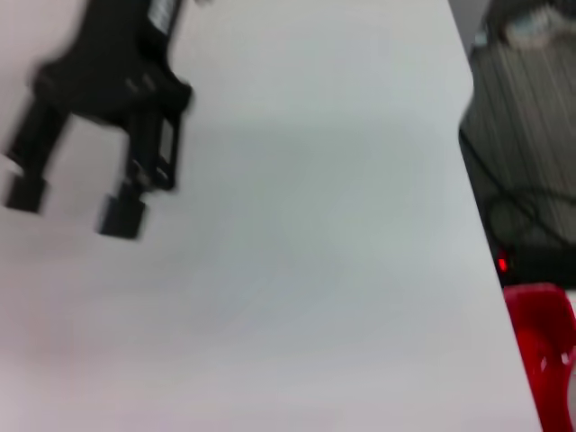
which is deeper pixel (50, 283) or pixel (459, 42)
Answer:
Pixel (459, 42)
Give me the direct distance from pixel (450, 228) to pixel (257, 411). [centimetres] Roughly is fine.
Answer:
17 centimeters
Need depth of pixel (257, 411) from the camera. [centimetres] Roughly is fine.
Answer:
32 centimeters
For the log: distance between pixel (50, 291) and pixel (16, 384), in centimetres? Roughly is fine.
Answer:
6 centimeters
